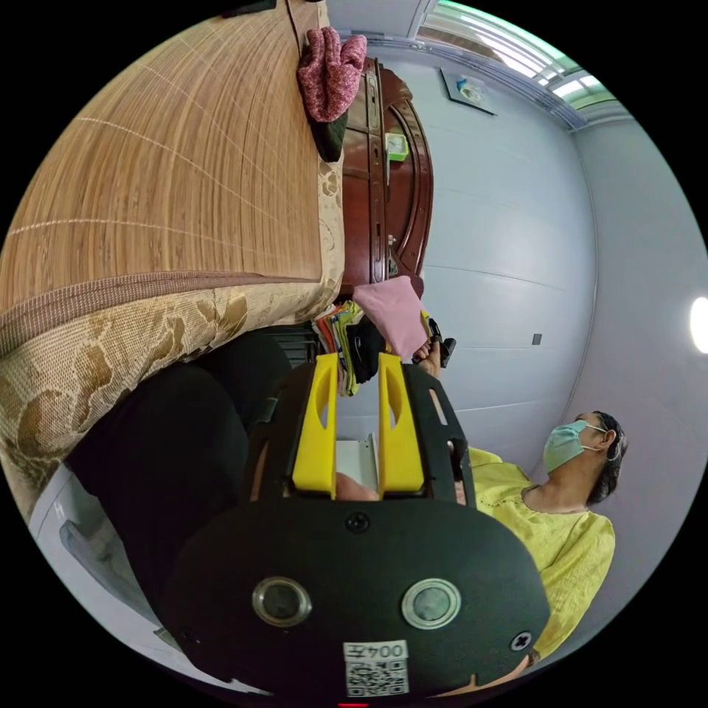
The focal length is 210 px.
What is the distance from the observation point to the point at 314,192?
0.794 metres

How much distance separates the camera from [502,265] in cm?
154.8

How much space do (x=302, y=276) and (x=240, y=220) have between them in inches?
15.81

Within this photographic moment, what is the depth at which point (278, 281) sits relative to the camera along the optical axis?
0.431 m

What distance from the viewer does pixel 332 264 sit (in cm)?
109.1

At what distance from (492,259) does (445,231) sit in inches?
20.78

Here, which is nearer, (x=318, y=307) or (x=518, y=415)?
(x=318, y=307)

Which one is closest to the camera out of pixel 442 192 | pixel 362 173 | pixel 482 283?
pixel 362 173

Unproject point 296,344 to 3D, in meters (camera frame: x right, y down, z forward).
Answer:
(-0.339, -0.099, 1.169)

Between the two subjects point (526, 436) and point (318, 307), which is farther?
point (526, 436)

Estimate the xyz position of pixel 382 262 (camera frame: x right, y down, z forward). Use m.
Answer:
(0.182, -0.674, 1.323)

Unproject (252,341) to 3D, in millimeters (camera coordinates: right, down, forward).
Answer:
(-194, -36, 363)

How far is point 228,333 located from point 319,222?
37.21 inches

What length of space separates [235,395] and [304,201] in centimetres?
74.9

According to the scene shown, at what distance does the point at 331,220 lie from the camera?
1.016 m

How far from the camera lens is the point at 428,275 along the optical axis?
1.609 meters

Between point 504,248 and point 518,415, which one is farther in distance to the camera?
point 518,415

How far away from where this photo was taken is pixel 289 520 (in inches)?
1.81

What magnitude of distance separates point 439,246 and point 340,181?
0.967 metres

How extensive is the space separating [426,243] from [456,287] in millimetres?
479

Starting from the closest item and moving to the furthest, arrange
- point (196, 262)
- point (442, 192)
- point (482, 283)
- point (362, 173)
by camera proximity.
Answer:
point (196, 262), point (362, 173), point (442, 192), point (482, 283)

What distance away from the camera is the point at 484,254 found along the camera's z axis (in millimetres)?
1520

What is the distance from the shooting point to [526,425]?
7.381 ft
